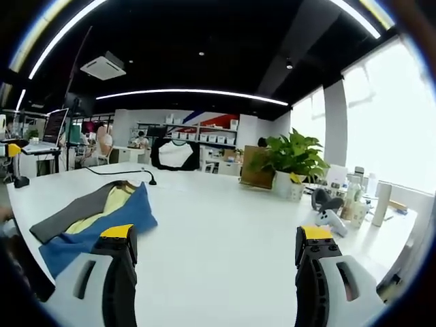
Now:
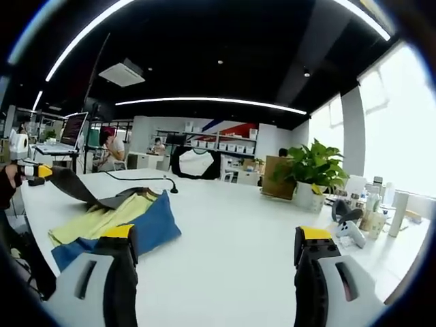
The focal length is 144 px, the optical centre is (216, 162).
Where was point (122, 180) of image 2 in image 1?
[102, 174]
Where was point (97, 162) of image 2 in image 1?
[79, 158]
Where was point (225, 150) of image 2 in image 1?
[206, 141]
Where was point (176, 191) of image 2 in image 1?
[155, 183]
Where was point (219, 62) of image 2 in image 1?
[201, 54]
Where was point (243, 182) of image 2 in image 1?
[224, 173]
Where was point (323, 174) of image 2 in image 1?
[303, 163]
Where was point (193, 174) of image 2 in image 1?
[172, 165]
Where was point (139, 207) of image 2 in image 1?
[118, 200]
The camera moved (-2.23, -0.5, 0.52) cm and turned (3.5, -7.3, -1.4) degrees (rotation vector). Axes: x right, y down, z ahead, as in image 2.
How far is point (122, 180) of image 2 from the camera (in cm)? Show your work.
Match in image 1: (102, 174)
Lens distortion: too large to triangulate
Estimated depth ≈ 65.8 cm
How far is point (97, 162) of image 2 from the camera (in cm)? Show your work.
Match in image 1: (79, 158)
Lens distortion: too large to triangulate
Estimated depth ≈ 183.9 cm
